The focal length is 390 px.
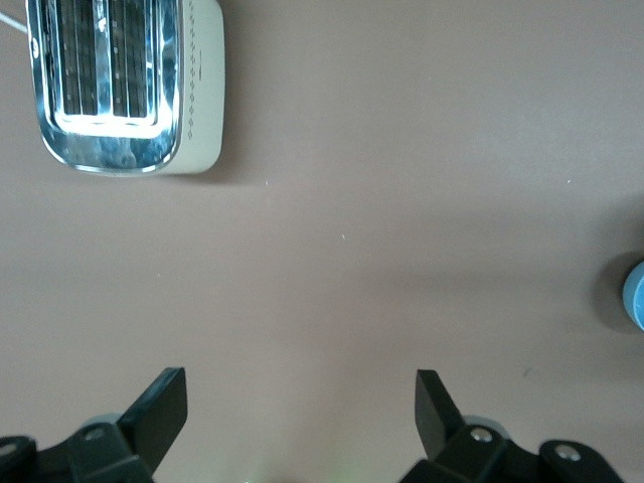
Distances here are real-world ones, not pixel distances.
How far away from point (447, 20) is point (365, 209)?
285 mm

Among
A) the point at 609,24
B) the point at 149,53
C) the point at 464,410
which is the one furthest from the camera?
the point at 464,410

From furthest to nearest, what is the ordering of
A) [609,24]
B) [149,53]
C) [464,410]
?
[464,410] > [609,24] > [149,53]

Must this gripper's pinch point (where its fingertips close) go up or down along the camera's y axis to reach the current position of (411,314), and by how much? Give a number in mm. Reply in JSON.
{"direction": "down", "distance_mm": 47}

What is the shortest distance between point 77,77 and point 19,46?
0.25 m

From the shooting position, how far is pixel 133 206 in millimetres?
599

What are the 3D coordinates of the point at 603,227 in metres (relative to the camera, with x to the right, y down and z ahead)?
(0.420, -0.027, 0.584)

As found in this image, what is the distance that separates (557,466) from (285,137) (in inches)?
21.16

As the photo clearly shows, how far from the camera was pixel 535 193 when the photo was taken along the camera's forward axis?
0.58 m

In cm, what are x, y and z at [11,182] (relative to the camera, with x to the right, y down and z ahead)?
(-48.4, -9.8, 59.6)

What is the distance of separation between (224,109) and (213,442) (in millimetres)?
552

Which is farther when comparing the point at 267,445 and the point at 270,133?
the point at 267,445

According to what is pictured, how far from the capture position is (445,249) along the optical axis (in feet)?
1.96

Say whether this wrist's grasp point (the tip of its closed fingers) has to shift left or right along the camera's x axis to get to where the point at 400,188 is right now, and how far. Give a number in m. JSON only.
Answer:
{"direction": "right", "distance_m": 0.123}

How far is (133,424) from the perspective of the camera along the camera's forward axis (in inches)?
4.49

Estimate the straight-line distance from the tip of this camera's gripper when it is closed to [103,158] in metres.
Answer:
0.38

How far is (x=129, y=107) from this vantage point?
41.3 cm

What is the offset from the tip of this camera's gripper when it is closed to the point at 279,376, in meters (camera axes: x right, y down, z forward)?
(-0.066, 0.155, 0.481)

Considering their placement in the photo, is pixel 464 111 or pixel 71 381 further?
pixel 71 381

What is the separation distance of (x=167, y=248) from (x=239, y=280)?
0.12 meters

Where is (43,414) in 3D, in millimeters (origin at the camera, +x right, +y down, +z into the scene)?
(-487, 291, 670)

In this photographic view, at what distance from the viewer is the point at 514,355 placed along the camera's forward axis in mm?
626

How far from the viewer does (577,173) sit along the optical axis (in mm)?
570

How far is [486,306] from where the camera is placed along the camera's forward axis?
0.61 metres

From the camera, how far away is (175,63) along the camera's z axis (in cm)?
40.0

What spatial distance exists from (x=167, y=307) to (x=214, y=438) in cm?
24.5

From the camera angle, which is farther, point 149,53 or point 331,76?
point 331,76
